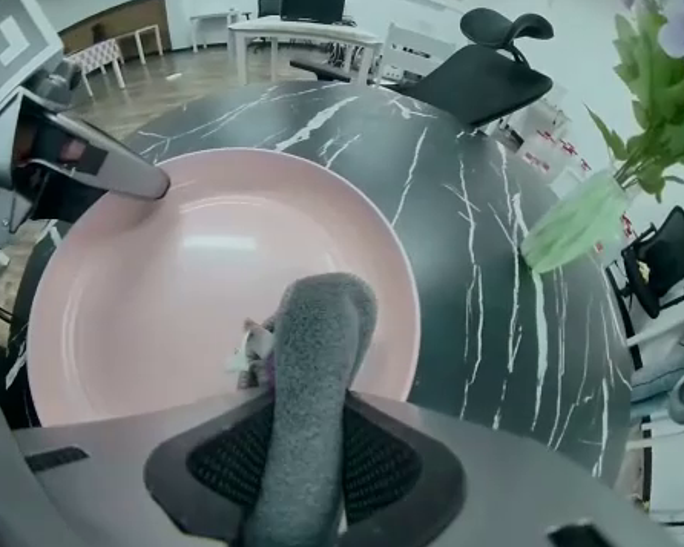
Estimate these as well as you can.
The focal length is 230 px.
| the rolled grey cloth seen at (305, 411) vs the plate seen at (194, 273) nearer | the rolled grey cloth |
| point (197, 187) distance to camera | 17.3 centimetres |
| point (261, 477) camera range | 7.1 centimetres |
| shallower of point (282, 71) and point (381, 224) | point (381, 224) |
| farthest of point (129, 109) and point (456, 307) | point (129, 109) |
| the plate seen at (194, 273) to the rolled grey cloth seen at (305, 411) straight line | 12.6 centimetres |
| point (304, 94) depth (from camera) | 33.9 centimetres |
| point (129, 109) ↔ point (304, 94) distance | 306.2 centimetres |
